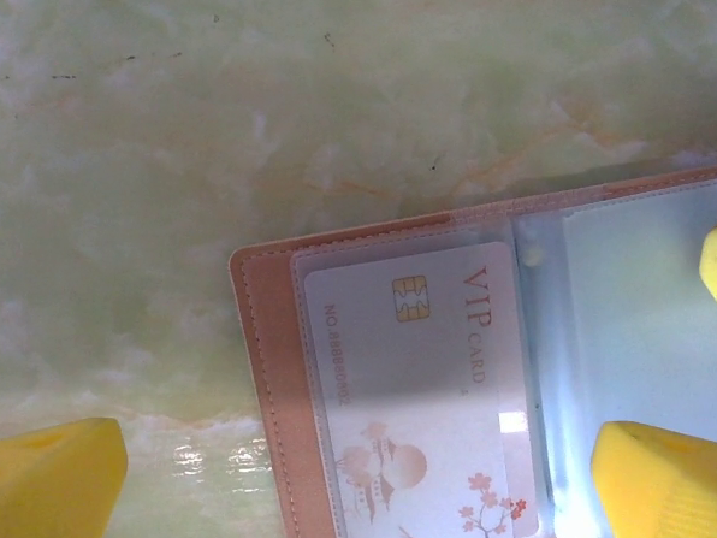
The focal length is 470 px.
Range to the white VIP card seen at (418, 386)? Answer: Maybe 4.9 inches.
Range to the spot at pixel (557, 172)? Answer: Maybe 5.2 inches.
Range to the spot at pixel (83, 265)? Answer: Maybe 4.8 inches.
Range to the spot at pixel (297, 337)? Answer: Maybe 5.1 inches.
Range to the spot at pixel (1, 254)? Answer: Maybe 4.7 inches.
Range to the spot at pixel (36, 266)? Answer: Maybe 4.8 inches.
